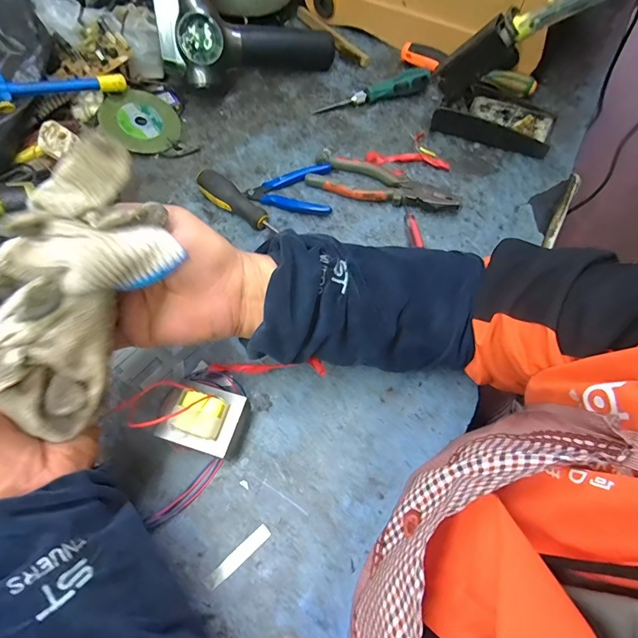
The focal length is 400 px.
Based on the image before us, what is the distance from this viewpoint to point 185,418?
13.56 inches

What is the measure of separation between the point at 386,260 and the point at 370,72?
44.8 centimetres

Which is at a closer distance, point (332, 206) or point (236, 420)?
point (236, 420)

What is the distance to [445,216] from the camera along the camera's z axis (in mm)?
505

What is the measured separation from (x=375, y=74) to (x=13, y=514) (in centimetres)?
69.6

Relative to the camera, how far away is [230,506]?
14.46 inches

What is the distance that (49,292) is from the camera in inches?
8.97

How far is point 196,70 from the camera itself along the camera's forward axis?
55.3 cm

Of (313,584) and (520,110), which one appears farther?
(520,110)

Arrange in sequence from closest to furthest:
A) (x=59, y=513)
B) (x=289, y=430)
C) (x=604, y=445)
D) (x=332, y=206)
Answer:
(x=604, y=445) → (x=59, y=513) → (x=289, y=430) → (x=332, y=206)

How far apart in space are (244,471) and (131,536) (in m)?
0.123

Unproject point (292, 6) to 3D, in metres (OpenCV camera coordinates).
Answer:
(-0.045, -0.539, 0.684)

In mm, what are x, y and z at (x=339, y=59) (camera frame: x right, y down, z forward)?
(33, -417, 639)

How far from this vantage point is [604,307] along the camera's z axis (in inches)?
9.26

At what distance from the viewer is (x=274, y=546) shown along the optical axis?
0.352 metres

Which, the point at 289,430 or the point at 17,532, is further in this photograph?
the point at 289,430

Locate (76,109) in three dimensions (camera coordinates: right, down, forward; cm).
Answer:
(-32.9, -28.4, 53.9)

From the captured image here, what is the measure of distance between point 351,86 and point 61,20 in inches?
16.35

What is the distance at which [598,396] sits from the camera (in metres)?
0.214

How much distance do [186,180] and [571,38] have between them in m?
0.698

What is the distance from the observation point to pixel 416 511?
249mm

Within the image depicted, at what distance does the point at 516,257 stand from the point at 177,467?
0.364m

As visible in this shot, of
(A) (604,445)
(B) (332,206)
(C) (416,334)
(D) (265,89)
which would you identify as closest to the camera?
(A) (604,445)
